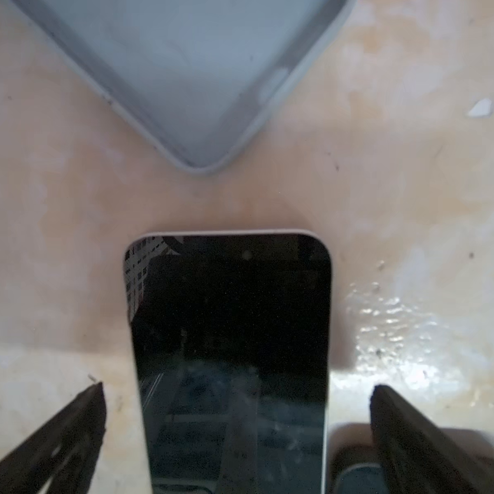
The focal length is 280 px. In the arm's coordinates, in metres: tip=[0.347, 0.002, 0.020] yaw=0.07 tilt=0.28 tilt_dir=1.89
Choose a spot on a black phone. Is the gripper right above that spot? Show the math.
Black phone: at (230, 342)
Going straight down, the gripper lands at: (238, 374)
Error right in the image: about -0.002 m
Error up in the image: about 0.013 m
Image right, in the arm's axes = (cos(yaw), sin(yaw)) = (cos(0.07), sin(0.07)) = (0.998, 0.070)
Image up, in the arm's axes = (-sin(yaw), cos(yaw)) = (-0.070, 0.998)
Move = error right * image right + error up * image up = -0.002 * (0.998, 0.070) + 0.013 * (-0.070, 0.998) = (-0.003, 0.013) m
Goal = tip + move = (0.347, 0.002) + (-0.003, 0.013) = (0.344, 0.015) m
Distance to move = sqrt((-0.003)^2 + 0.013^2) = 0.013 m
Lined up (within 0.02 m)? 0.013 < 0.02, so yes
